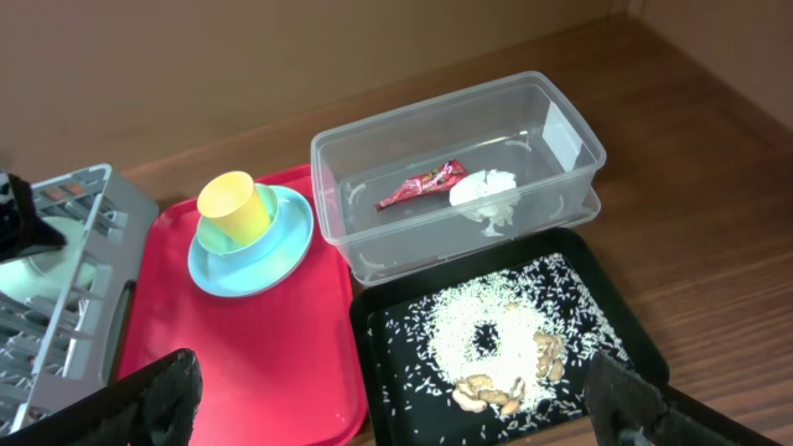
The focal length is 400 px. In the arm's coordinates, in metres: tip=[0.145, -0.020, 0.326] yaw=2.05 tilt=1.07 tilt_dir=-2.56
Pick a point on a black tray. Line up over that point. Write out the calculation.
Black tray: at (436, 416)
Where the gripper would land: below the picture
Error right in the picture ≈ -0.018 m
Error up in the picture ≈ 0.053 m
Picture right, in the arm's axes = (cos(yaw), sin(yaw)) = (cos(2.05), sin(2.05)) = (-0.461, 0.887)
Picture up, in the arm's axes = (-sin(yaw), cos(yaw)) = (-0.887, -0.461)
Move = error right × picture right + error up × picture up = -0.018 × (-0.461, 0.887) + 0.053 × (-0.887, -0.461) = (-0.039, -0.040) m
New position = tip + move = (0.145, -0.020) + (-0.039, -0.040) = (0.106, -0.060) m
Length of the move = √((-0.039)² + (-0.040)²) = 0.056 m
Lined up before the move (within 0.02 m)? 0.056 ≥ 0.02, so no
